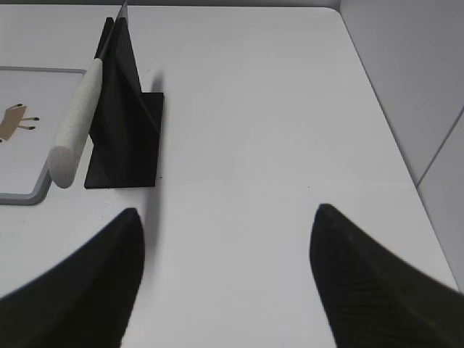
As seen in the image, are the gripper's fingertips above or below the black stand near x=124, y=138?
Below.
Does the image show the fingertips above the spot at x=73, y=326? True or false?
True.
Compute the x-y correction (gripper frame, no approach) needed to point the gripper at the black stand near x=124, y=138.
Left: 11.0 centimeters; down: 6.5 centimeters.
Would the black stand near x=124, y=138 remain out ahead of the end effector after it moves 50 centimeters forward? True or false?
False.
